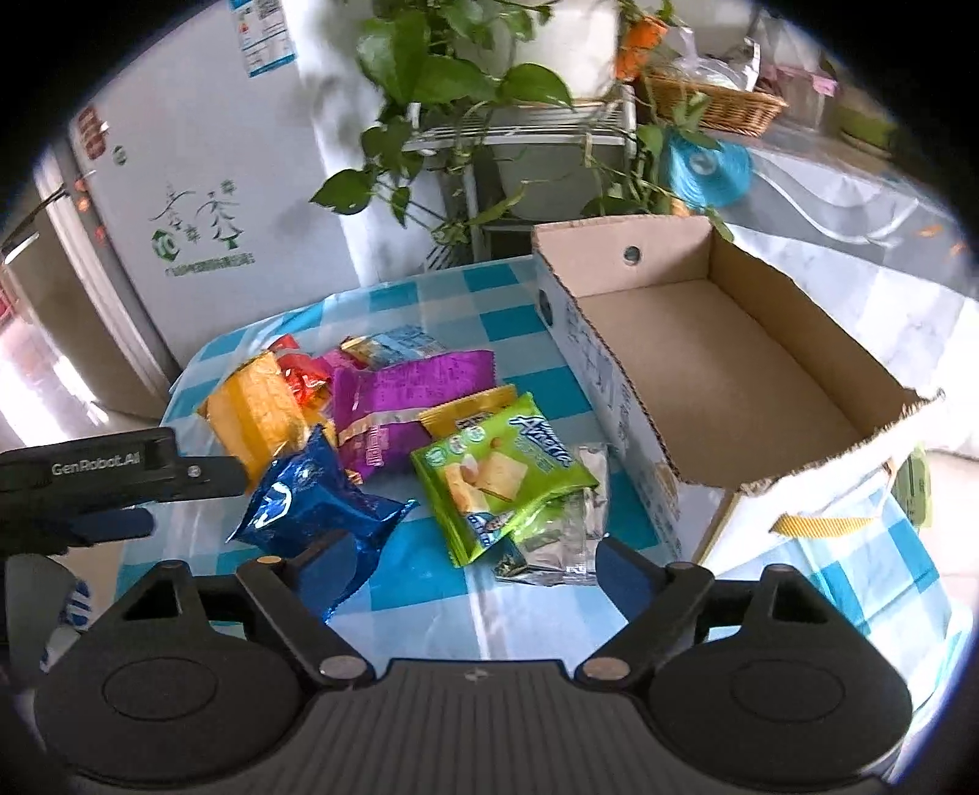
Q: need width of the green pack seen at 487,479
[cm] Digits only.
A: 7.6
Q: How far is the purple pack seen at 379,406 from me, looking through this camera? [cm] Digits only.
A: 28.7
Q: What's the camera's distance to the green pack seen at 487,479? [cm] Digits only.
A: 23.4
